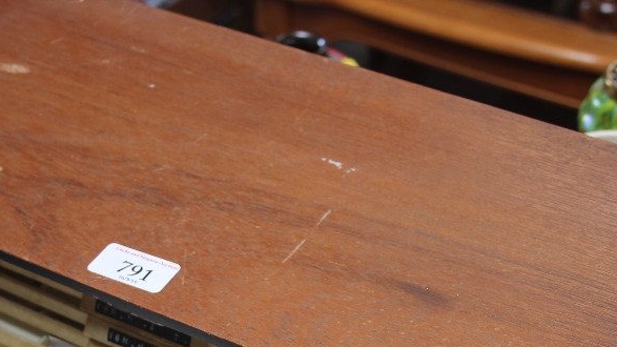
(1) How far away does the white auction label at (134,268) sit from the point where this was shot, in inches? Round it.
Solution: Around 30 inches.
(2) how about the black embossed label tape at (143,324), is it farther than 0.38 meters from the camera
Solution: yes
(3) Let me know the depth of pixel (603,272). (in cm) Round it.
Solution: The camera is 76 centimeters from pixel (603,272).
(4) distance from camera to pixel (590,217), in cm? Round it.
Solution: Depth: 79 centimeters.
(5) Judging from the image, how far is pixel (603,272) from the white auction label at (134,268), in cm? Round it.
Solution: Close to 21 centimeters.
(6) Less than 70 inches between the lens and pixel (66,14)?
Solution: yes
